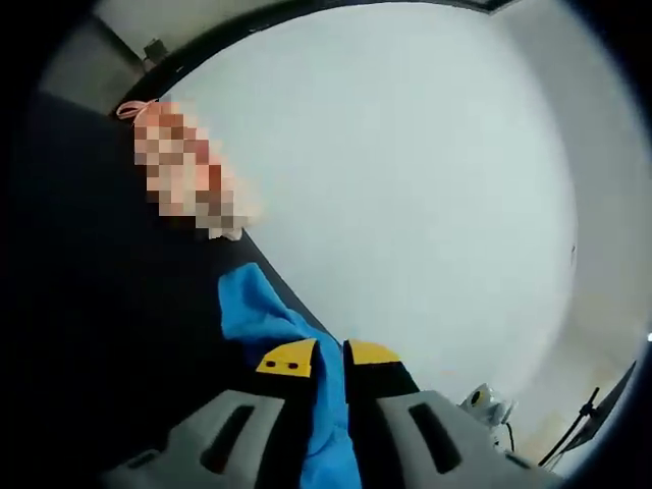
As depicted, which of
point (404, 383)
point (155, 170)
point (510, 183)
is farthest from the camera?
point (510, 183)

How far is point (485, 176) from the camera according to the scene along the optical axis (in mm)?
461

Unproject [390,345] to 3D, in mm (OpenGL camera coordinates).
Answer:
(154, -262, -494)

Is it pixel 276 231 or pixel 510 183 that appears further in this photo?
pixel 510 183

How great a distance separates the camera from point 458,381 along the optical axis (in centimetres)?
60.7

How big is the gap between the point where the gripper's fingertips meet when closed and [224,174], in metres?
0.135

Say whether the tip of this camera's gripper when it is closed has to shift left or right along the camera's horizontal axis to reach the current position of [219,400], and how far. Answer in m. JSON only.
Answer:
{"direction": "left", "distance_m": 0.034}

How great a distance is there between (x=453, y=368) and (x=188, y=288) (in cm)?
80.9

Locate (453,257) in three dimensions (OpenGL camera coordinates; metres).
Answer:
(0.311, -0.034, -0.480)

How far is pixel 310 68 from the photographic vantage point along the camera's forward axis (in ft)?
1.092

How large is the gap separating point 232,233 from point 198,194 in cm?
11.1

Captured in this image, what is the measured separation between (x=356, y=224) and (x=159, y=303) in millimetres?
364

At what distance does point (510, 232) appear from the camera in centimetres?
52.0

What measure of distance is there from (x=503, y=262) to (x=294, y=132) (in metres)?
0.704

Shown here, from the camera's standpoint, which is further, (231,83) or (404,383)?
(231,83)

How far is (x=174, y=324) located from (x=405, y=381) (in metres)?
0.120

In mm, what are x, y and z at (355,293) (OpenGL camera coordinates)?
(52, -106, -445)

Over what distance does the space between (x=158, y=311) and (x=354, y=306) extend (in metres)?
0.405

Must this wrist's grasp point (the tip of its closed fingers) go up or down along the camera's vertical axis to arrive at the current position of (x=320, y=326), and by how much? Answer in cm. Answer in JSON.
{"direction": "down", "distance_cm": 11.9}

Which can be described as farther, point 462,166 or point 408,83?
point 462,166

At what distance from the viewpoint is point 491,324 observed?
57.4 cm

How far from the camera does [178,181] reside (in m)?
0.129

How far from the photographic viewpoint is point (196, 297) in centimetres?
12.9

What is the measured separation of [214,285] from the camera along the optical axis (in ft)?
0.535

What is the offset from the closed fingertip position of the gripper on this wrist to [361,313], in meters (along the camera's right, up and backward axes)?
(0.070, -0.103, -0.333)

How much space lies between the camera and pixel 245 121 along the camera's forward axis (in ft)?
1.100

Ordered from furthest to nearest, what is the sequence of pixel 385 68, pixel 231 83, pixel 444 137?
pixel 444 137, pixel 385 68, pixel 231 83
